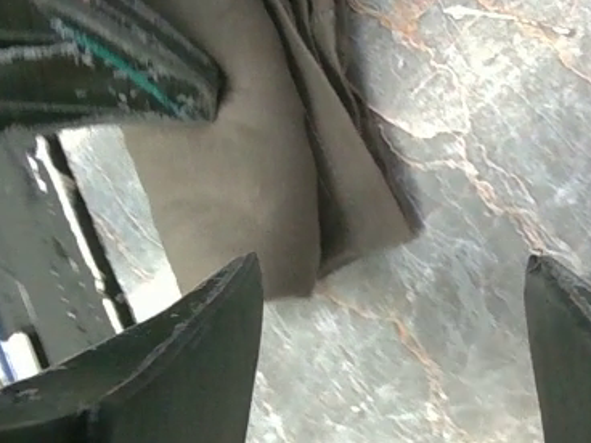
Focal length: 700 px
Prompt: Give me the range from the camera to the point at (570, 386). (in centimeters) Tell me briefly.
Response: The z-distance from the camera to the point at (570, 386) is 10.3 centimeters.

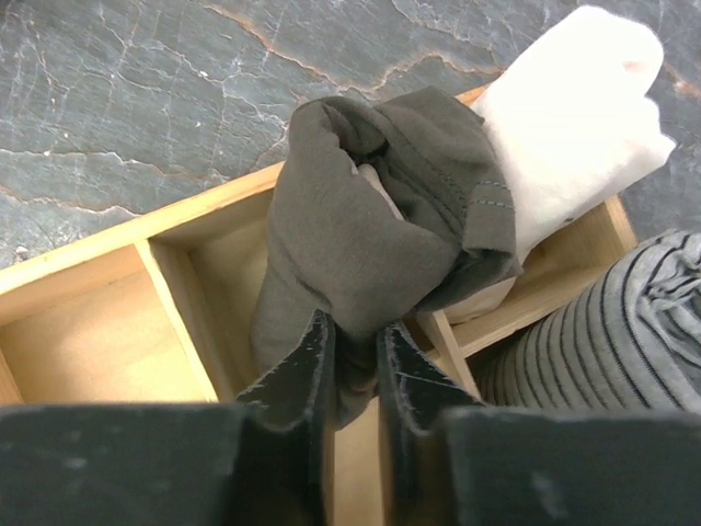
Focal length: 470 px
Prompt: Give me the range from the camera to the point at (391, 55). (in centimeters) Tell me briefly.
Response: The z-distance from the camera to the point at (391, 55) is 21.5 centimeters.

